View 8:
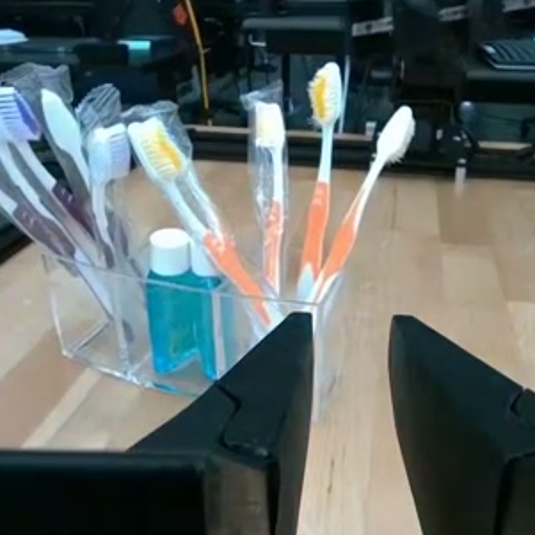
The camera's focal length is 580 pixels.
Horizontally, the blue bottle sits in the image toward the left.
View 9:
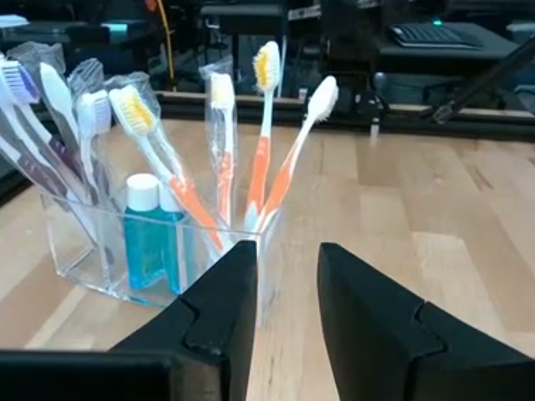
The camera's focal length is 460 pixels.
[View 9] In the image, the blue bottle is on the left.
